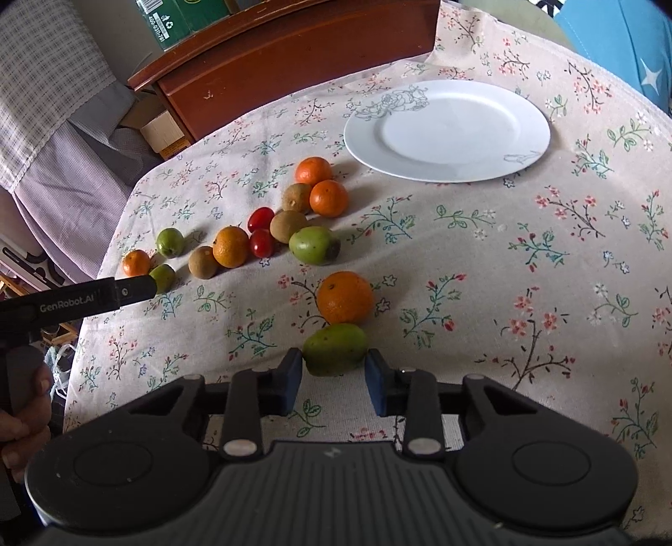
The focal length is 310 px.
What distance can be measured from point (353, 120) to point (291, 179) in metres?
0.096

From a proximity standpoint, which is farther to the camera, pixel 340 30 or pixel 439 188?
pixel 340 30

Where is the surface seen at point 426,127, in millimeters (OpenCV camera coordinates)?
(96, -157, 279)

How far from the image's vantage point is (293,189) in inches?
9.80

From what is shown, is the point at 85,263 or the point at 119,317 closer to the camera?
the point at 119,317

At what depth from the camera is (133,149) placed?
20.48 inches

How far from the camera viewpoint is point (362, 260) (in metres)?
0.217

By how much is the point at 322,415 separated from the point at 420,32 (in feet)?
1.588

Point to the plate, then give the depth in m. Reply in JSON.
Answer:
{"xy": [447, 130], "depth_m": 0.267}

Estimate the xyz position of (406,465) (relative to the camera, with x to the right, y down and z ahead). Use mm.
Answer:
(14, 35, 51)

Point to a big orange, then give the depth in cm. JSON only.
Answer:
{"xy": [345, 297], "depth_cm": 17.5}

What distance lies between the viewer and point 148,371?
0.225 meters

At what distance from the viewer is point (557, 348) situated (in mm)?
138

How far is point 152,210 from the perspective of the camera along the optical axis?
15.04 inches

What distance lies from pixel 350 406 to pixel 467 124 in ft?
0.913

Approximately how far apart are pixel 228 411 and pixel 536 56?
36.9 centimetres

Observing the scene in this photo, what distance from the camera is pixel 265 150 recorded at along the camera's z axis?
35.4cm

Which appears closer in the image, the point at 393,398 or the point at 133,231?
the point at 393,398

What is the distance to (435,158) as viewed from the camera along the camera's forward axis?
9.74 inches
